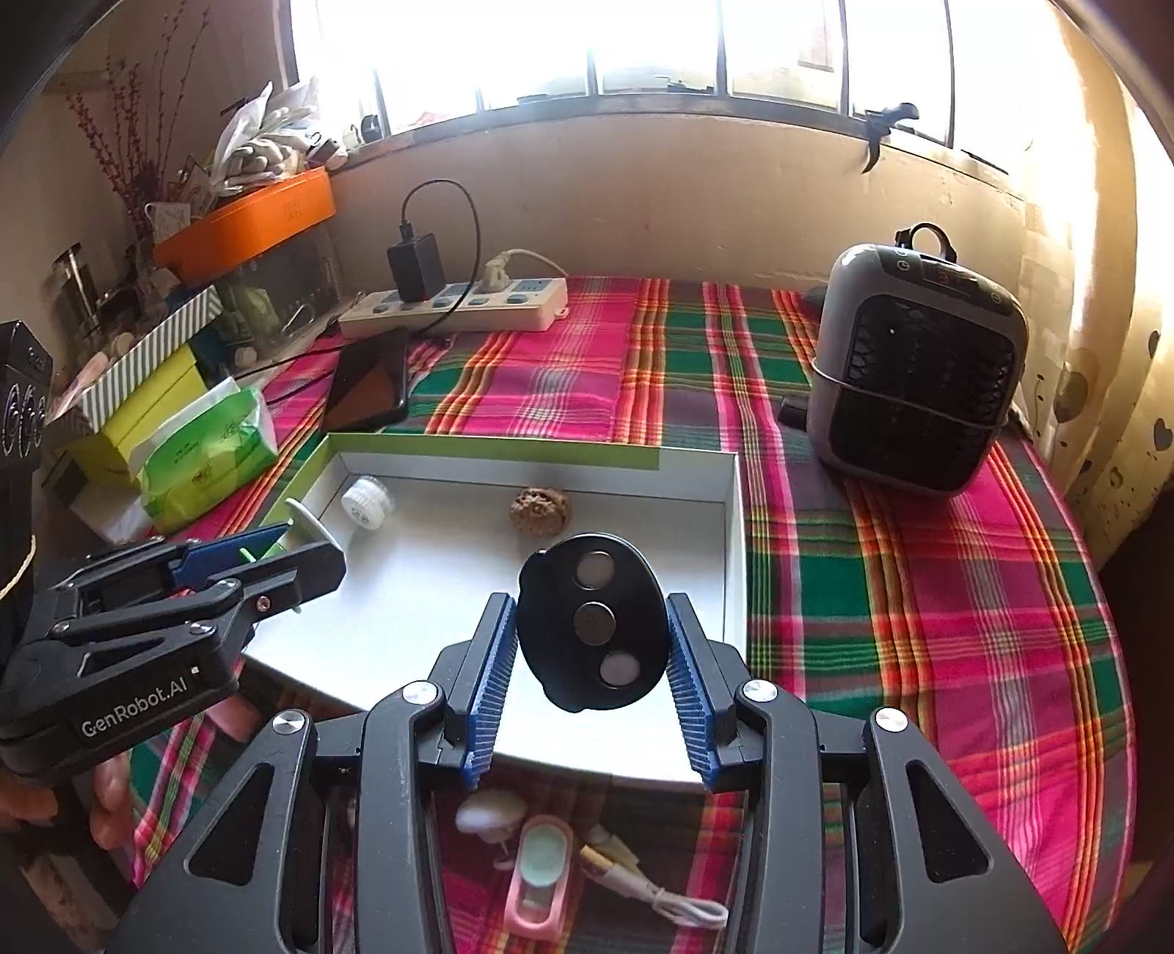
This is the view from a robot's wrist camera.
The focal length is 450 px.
Judging by the image, which way, down or up, should the walnut go to reach the pink clip? Format: JSON
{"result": "down"}
Quick one: is the pink clip closer to the lens than the walnut, or farther? Format: JSON
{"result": "closer"}
If the gripper picked up the shallow white box at (422, 577), would it bring it closer to the camera or farther from the camera to place it at the pink clip? Format: JSON
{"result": "closer"}
In the image, going from the shallow white box at (422, 577) to the pink clip, is the direction up or down? Format: JSON
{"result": "down"}
